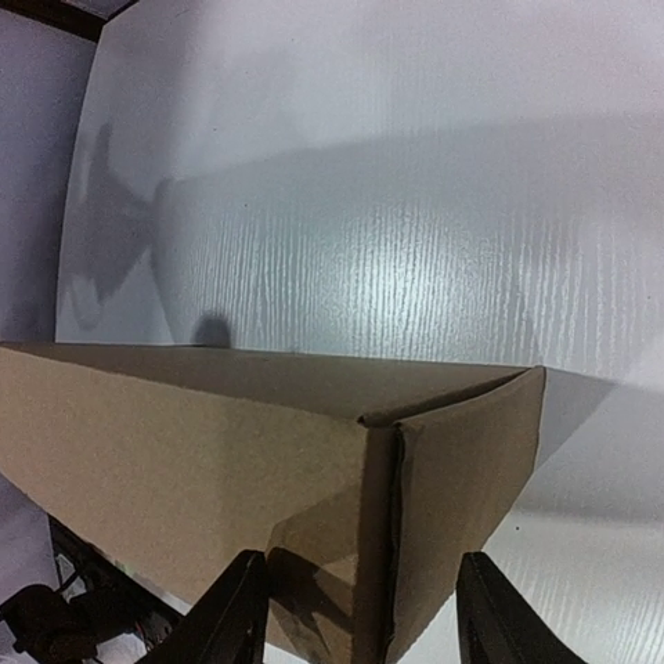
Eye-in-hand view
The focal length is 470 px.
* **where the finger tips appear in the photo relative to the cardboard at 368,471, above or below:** below
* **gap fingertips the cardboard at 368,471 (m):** 0.029
